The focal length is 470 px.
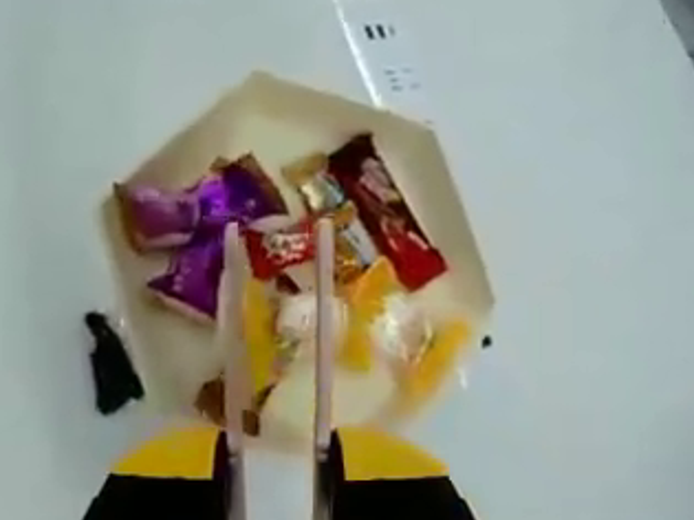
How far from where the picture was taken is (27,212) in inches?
8.26

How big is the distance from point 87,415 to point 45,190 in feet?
0.41

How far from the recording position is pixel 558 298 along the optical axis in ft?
1.08

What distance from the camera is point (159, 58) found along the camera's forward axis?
0.25m

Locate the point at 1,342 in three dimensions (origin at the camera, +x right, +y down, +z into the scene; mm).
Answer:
(-180, 49, 195)

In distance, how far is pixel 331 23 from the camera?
29.9cm

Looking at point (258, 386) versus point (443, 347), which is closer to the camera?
point (258, 386)

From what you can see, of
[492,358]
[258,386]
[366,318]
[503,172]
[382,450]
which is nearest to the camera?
[382,450]

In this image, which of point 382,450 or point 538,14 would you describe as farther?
point 538,14

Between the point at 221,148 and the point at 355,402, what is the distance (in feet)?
0.52

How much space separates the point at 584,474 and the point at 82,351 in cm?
37.3

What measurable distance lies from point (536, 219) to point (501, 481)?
0.19 meters

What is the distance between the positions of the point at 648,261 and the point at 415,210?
277 millimetres

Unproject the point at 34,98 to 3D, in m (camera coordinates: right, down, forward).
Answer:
(-0.183, -0.094, 0.218)

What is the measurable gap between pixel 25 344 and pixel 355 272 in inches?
7.27

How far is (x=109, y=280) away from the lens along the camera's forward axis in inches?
8.76

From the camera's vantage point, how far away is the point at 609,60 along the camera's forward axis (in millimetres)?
426

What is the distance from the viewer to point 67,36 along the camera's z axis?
0.23 m

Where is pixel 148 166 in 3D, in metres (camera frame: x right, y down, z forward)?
(-0.096, -0.045, 0.209)

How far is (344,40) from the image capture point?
30.0 centimetres

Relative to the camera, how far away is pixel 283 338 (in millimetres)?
217

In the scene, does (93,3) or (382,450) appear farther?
(93,3)

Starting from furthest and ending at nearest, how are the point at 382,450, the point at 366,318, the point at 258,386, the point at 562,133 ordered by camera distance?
the point at 562,133 > the point at 366,318 > the point at 258,386 > the point at 382,450
